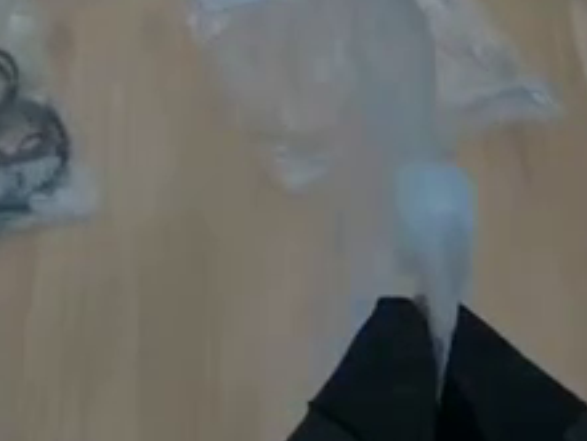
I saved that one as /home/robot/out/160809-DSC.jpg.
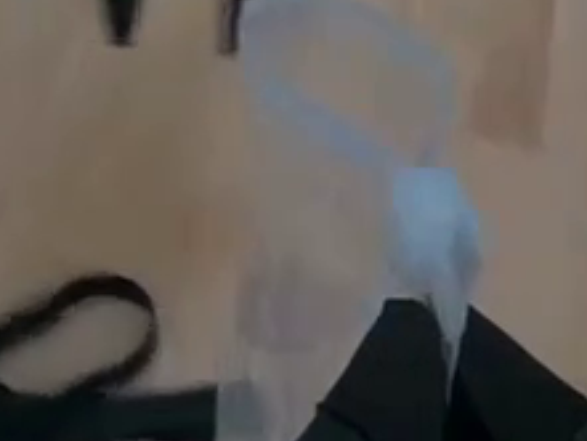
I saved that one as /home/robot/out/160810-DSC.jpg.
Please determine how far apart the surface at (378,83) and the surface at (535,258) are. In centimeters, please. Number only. 12.4
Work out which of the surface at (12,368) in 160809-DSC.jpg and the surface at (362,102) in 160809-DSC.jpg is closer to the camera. surface at (12,368) in 160809-DSC.jpg
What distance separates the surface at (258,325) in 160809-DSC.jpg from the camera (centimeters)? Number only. 33.2
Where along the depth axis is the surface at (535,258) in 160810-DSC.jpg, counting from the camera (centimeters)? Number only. 44.2
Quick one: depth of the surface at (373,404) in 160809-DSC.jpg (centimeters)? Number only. 7.6
